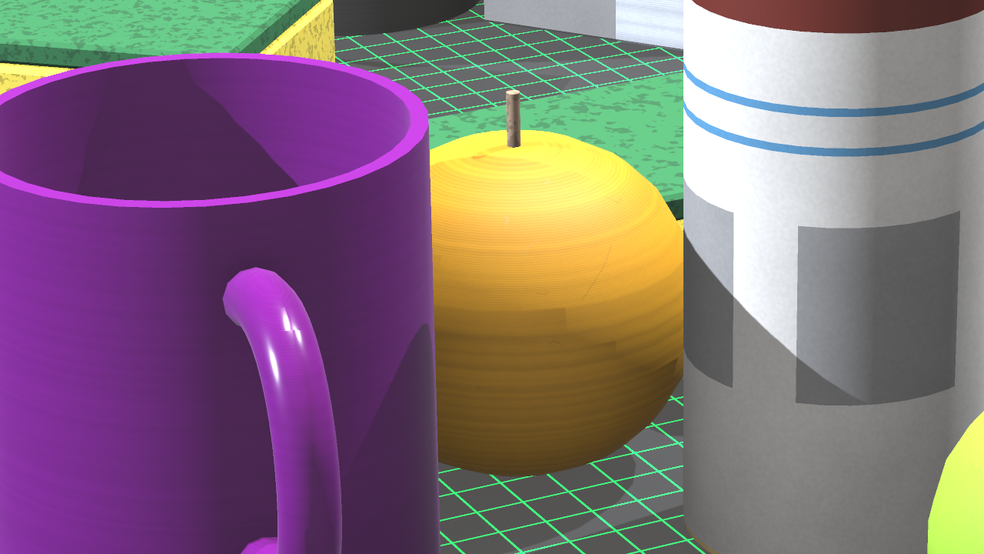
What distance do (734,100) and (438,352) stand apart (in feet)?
0.258

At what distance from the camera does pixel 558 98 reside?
2.552ft

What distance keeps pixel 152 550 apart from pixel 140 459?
0.016 m

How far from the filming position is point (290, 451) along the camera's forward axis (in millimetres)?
528

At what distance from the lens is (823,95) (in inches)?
22.32

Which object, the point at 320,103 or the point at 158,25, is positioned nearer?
the point at 320,103

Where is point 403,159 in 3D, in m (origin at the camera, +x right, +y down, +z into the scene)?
(-0.014, -0.019, 0.568)

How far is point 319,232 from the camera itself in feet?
1.826

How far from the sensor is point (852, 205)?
573 millimetres

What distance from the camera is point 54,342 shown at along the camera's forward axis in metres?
0.563

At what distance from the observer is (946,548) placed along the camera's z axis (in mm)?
546

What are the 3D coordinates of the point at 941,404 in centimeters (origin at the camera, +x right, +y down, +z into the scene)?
(7.6, 2.1, 59.2)

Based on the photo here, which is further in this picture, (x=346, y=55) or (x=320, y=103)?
(x=346, y=55)

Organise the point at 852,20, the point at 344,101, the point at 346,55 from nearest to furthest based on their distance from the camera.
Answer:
1. the point at 852,20
2. the point at 344,101
3. the point at 346,55

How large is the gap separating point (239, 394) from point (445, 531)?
81 millimetres

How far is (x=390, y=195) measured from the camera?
56.6cm

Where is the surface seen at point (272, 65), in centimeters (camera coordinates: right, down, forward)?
(-3.9, -3.7, 61.6)

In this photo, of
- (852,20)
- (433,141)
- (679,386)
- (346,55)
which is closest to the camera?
(852,20)

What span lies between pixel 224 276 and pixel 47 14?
271 mm

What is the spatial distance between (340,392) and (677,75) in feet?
0.791

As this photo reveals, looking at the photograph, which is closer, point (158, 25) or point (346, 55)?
point (158, 25)

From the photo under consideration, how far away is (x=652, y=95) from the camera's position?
77.9 cm

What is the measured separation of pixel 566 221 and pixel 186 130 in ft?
0.228
